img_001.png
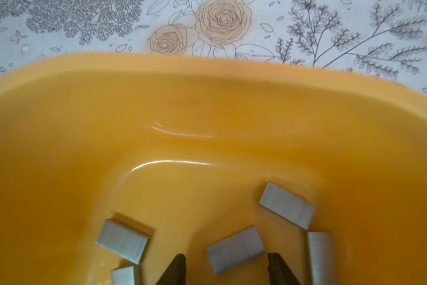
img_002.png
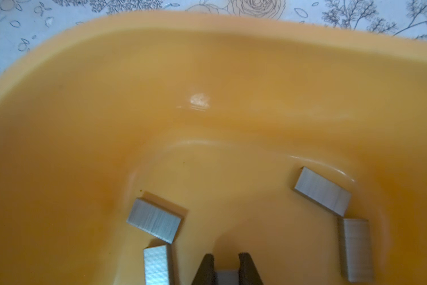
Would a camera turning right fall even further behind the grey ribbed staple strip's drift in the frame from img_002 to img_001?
no

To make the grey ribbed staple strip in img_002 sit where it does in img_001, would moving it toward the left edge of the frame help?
no

